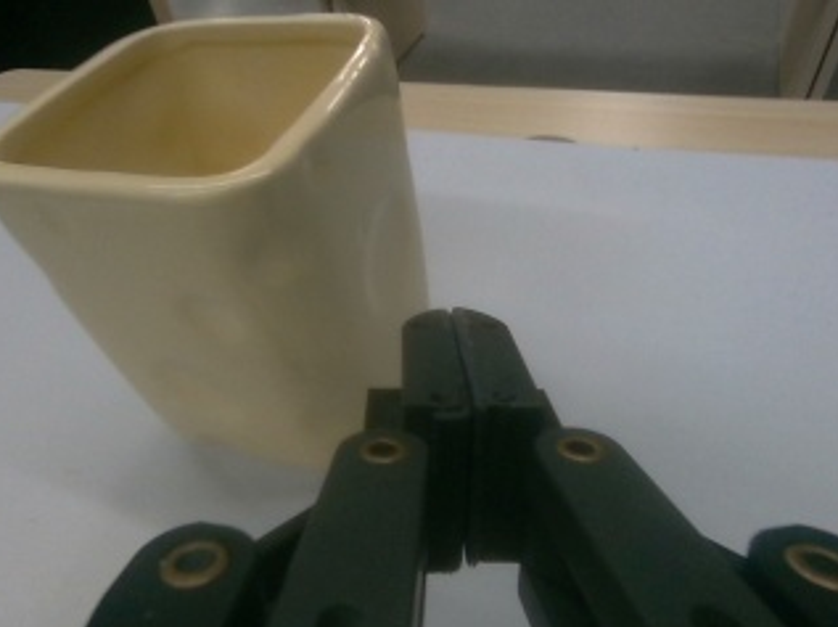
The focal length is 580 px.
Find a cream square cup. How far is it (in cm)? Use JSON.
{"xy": [194, 183], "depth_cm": 10.8}
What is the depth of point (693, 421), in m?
0.183
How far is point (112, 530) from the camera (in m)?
0.185
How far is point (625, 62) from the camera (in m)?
1.818
